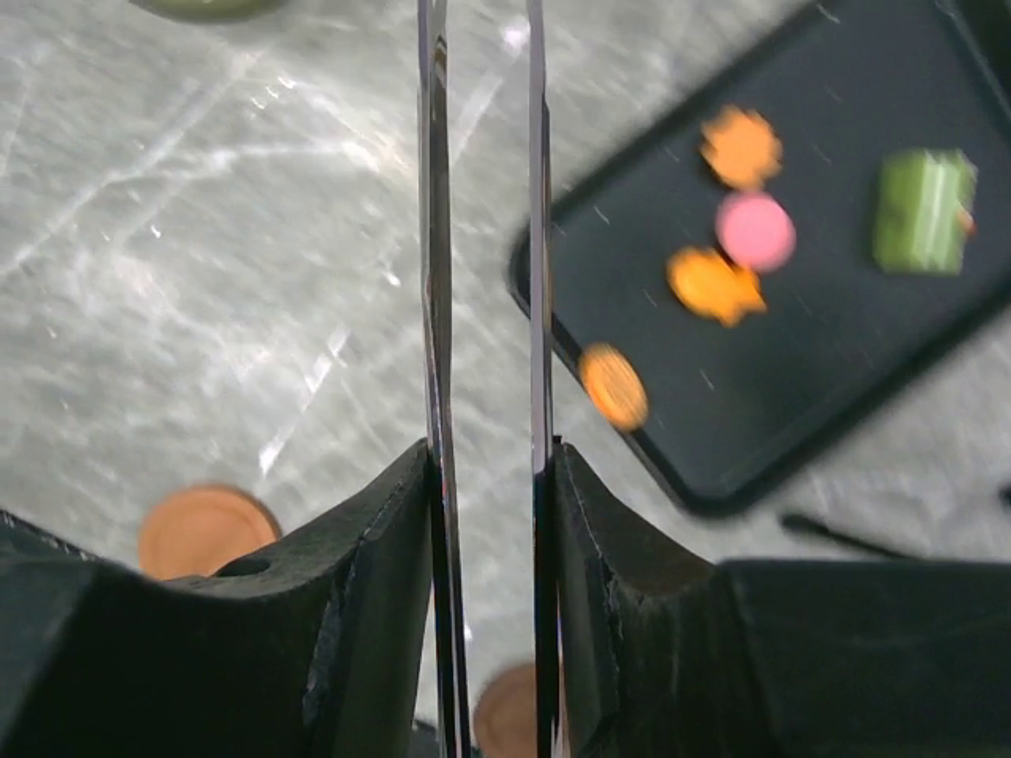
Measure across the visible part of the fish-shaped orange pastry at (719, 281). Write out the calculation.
True span ≈ 3.8 cm
Opposite edges: (700, 315), (730, 263)
Span in the image = √((730 − 700)² + (315 − 263)²) = 60 px
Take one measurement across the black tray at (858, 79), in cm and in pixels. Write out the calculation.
True span ≈ 23.1 cm
Opposite edges: (710, 84), (927, 361)
Span in the image = √((927 − 710)² + (361 − 84)²) = 352 px
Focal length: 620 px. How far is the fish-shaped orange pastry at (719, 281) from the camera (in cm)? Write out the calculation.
Distance from the camera = focal length × true span ÷ span in the image = 620 × 3.8 ÷ 60 = 39.3 cm
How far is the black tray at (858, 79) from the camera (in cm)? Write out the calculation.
Distance from the camera = focal length × true span ÷ span in the image = 620 × 23.1 ÷ 352 = 40.7 cm
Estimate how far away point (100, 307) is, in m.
0.374
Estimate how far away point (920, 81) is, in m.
0.390
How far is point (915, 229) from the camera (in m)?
0.378
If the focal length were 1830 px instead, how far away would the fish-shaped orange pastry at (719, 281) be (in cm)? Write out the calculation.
Distance from the camera = focal length × true span ÷ span in the image = 1830 × 3.8 ÷ 60 = 115.9 cm
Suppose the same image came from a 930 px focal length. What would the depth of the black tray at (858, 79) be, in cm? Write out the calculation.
Distance from the camera = focal length × true span ÷ span in the image = 930 × 23.1 ÷ 352 = 61.0 cm
